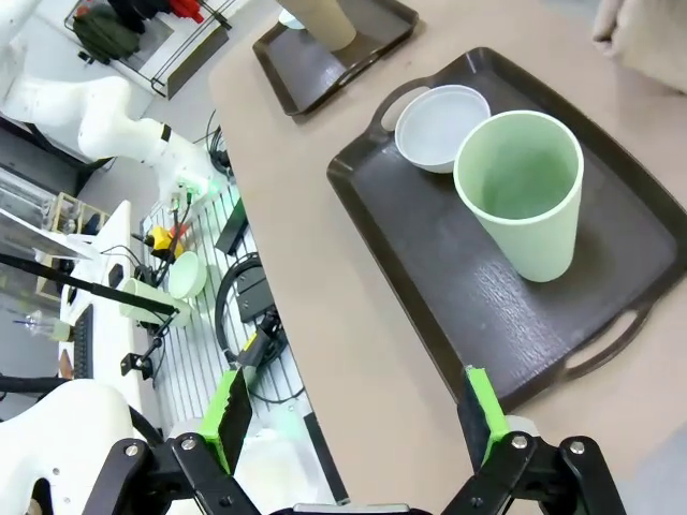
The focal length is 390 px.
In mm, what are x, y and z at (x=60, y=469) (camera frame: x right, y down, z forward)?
(-289, 205, 281)

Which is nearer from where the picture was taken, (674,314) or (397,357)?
(674,314)

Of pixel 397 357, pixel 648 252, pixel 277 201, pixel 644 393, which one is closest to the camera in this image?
pixel 644 393

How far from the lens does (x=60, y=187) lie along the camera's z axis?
4.366m

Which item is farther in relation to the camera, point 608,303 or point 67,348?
point 67,348

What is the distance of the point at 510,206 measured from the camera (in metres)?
0.304

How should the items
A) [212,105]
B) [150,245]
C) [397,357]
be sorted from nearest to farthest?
[397,357] < [150,245] < [212,105]

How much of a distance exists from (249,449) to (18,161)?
555.9 centimetres

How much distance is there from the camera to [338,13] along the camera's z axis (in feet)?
1.894

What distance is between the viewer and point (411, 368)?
397 millimetres

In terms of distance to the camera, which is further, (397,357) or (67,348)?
(67,348)

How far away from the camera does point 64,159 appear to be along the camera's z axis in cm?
438.1

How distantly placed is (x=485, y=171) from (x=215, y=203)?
2.698 ft

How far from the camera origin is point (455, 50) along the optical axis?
50.3 cm

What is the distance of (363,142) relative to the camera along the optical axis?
51.0cm

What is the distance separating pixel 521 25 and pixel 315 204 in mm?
415

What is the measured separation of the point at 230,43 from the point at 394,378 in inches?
148.55

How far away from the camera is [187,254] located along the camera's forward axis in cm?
86.5

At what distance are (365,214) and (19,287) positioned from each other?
3499 mm

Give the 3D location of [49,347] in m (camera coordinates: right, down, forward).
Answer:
(-2.468, 0.663, 2.548)

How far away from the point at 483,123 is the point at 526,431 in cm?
21.6

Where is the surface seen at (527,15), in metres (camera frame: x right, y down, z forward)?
(0.275, -0.380, 0.451)

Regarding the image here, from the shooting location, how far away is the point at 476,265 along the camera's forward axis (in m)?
0.387
